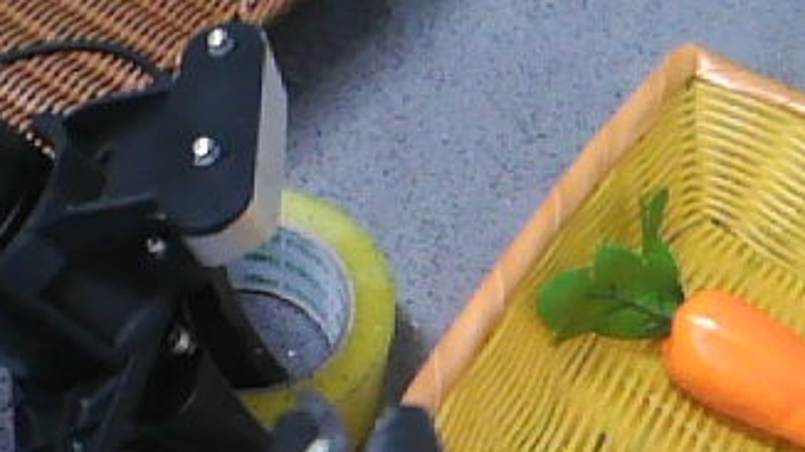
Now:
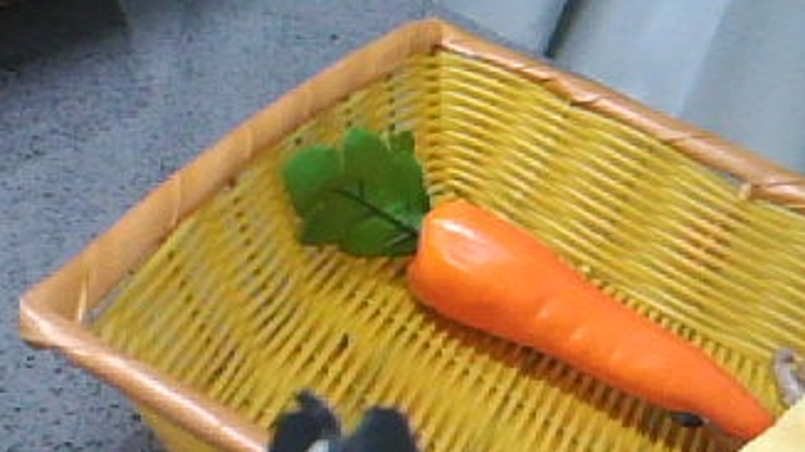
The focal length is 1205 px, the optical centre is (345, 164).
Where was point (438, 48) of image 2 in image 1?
[694, 80]
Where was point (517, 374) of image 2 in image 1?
out of view
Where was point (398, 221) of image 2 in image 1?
[651, 311]
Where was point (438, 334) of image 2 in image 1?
[692, 414]
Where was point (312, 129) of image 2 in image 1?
[561, 244]
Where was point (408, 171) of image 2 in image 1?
[659, 270]
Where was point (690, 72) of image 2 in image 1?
out of view
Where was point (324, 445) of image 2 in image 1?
on the gripper
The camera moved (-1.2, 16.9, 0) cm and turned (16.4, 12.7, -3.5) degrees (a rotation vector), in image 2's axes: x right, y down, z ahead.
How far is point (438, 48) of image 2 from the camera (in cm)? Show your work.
In image 1: (694, 80)
Lens distortion: small
Corrected for the turn = (694, 80) rotated by (-16.4, -12.7, 3.5) degrees = (415, 440)
Parallax in y = 440 − 48 = 392 px
Pixels from centre = 440 − 164 = 276 px
Depth = (focal length × move down − pixels from centre × move ahead) ÷ parallax = (1205 × 16.9 − 276 × 0) ÷ 392 = (20364.5 − 0) ÷ 392 = 20364.5 ÷ 392 = 52.0 cm
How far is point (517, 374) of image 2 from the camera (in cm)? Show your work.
In image 1: out of view, so can't triangulate
Depth by eye ≈ 42.7 cm
